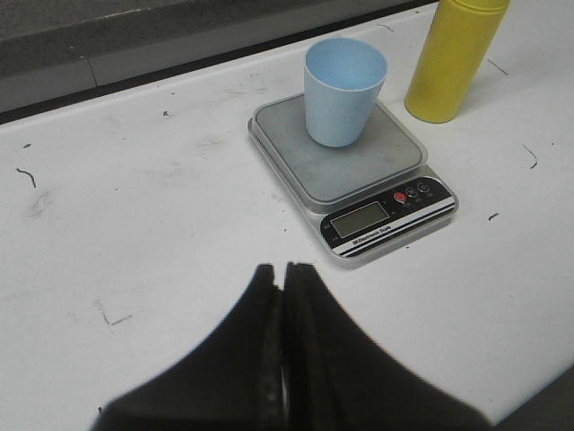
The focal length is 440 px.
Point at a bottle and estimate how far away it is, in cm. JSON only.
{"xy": [465, 24], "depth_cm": 42.9}
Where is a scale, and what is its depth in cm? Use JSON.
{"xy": [369, 195], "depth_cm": 42.7}
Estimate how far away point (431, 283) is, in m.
0.399
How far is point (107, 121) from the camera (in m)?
0.499
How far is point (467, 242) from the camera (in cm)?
42.7
